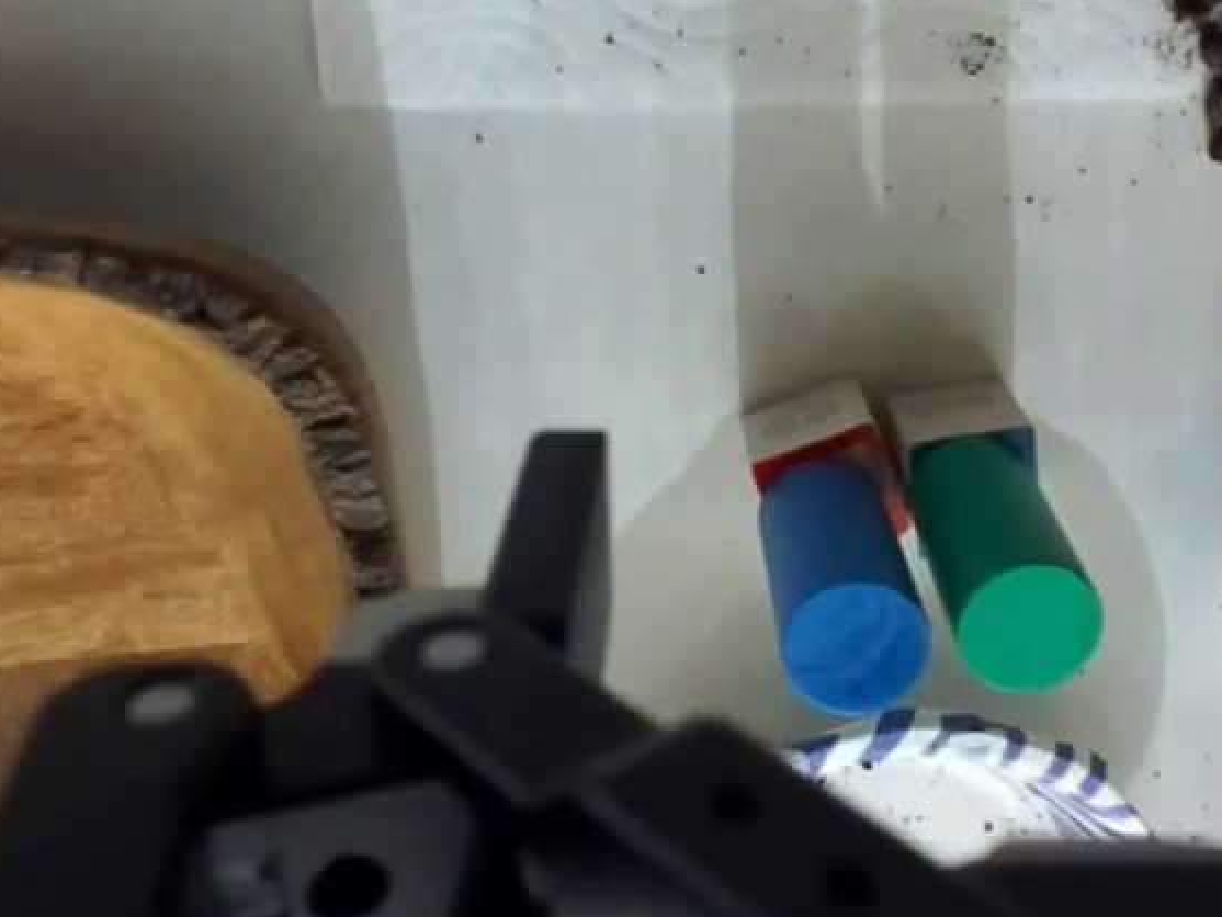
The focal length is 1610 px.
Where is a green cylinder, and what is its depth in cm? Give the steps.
Pixel: (1019, 597)
Edges: (937, 584), (1067, 538)
Size in the image = √((1067 − 937)² + (584 − 538)²) = 138 px
Physical size ≈ 2.7 cm
Depth = focal length × physical size ÷ size in the image = 1610 × 2.7 ÷ 138 = 31.5 cm
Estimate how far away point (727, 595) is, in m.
0.404
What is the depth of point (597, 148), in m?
0.362
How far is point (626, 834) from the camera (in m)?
0.088
